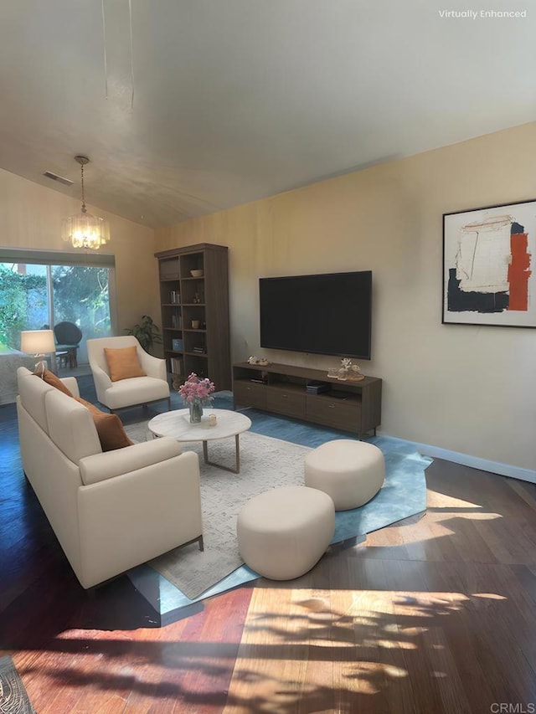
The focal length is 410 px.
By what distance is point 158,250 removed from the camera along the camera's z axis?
7.20 meters

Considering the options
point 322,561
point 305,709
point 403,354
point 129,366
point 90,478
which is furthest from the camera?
point 129,366

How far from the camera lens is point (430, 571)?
2.21m

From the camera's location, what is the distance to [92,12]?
2.71 metres

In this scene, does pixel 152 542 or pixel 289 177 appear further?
pixel 289 177

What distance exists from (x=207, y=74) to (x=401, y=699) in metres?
3.84

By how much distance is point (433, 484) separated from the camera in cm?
323

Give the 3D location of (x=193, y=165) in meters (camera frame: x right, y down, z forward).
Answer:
(-0.85, -2.16, 4.65)

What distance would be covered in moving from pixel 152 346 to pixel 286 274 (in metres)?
3.25

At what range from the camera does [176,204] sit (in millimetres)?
5945

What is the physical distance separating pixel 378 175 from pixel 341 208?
511 millimetres

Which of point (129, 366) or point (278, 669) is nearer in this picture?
point (278, 669)

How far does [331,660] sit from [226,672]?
42cm

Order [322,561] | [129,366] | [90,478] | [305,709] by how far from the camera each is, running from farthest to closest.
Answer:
[129,366], [322,561], [90,478], [305,709]

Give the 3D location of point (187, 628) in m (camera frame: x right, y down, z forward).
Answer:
(-0.36, 1.22, 1.86)

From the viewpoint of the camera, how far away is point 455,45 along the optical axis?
250 centimetres

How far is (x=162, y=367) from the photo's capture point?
5.39m

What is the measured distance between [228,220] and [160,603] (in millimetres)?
4855

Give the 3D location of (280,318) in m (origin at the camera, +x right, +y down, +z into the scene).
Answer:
(0.16, -0.46, 4.96)

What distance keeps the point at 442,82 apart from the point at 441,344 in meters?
2.00

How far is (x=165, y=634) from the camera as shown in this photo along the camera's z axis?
5.96 feet

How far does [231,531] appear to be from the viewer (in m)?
2.60

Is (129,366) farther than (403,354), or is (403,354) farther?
(129,366)
